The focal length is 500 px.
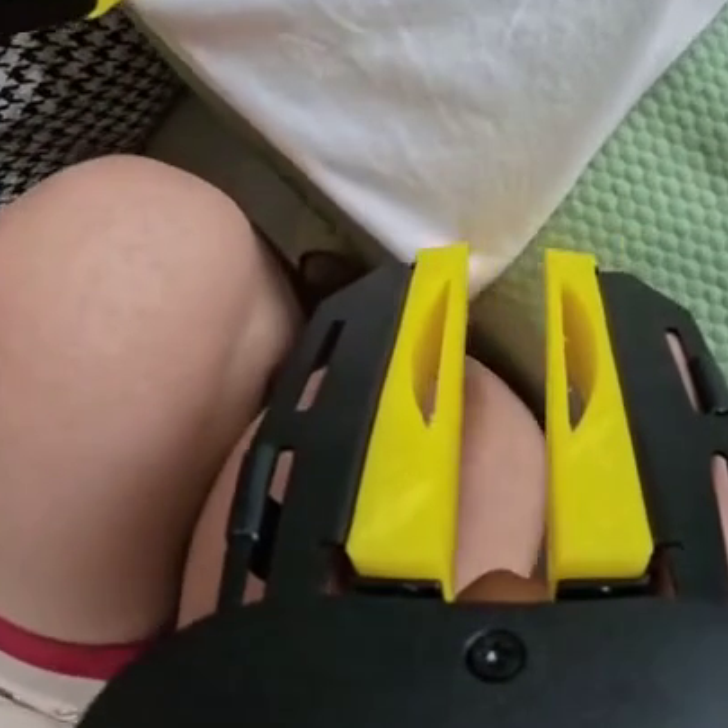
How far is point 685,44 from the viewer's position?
13.5 centimetres

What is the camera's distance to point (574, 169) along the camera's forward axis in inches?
6.45

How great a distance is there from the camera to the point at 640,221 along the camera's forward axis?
0.159 metres

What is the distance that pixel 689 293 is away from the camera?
0.528ft

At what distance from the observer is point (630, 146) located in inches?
6.09
